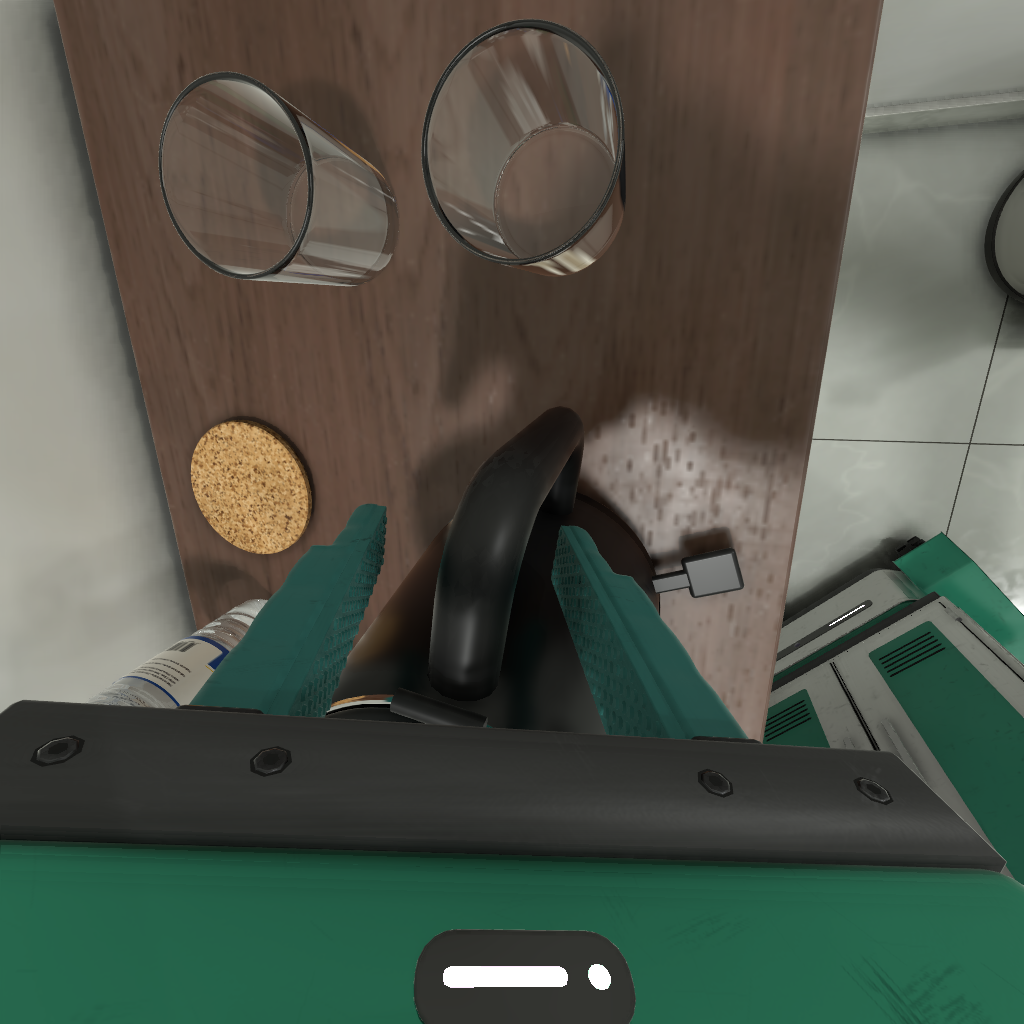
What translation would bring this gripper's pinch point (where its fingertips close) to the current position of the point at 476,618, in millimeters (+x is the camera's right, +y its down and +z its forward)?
(6, 18, -57)

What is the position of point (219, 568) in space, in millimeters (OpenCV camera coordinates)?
(-239, 46, 428)

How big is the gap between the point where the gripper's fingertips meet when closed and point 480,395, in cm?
14.7

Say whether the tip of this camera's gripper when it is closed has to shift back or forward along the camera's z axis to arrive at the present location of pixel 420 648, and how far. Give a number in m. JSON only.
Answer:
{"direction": "back", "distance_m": 0.022}

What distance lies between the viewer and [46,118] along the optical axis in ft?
1.09

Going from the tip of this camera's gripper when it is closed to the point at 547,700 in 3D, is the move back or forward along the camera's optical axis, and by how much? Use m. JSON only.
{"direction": "back", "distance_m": 0.030}

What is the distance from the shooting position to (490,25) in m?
0.27

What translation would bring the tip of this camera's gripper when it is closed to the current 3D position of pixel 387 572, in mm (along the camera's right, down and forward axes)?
(-76, 32, 179)

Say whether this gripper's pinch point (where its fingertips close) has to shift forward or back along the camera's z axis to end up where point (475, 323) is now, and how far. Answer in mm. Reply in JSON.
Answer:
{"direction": "forward", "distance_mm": 107}

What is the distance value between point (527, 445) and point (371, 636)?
10.1 centimetres

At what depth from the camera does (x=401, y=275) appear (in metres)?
0.32

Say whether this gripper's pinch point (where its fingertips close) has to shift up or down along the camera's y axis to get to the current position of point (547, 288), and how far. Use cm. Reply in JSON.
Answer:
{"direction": "up", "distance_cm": 14.0}

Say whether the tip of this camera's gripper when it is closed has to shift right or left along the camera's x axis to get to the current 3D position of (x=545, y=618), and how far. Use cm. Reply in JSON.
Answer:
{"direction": "right", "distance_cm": 2.9}

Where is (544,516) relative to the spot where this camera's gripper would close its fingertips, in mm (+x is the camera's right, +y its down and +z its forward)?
(33, -10, 76)

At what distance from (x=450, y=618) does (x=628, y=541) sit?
0.18 metres

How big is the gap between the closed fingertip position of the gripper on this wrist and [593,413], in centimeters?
14.2

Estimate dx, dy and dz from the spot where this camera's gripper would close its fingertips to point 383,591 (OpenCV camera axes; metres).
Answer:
(-0.080, 0.047, 0.185)

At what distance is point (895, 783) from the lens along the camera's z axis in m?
0.08

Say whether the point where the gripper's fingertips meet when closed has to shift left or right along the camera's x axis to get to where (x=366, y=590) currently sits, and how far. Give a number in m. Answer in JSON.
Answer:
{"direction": "left", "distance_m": 0.030}

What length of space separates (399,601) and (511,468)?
0.10m
